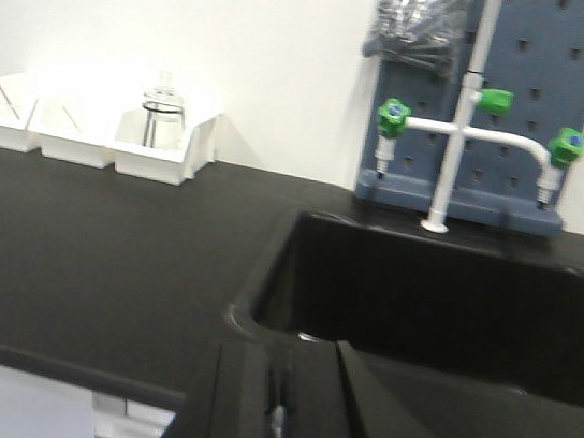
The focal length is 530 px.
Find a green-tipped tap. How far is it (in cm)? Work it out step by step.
Location: (393, 113)
Opposite edges: (380, 130), (405, 105)
Size in the image = √((405 − 380)² + (130 − 105)²) = 35 px
Actual size ≈ 5.0 cm
Depth = focal length × actual size ÷ size in the image = 530 × 5.0 ÷ 35 = 75.7 cm
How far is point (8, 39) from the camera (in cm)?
120.2
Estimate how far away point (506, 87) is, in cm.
100.1
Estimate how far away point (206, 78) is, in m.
1.142
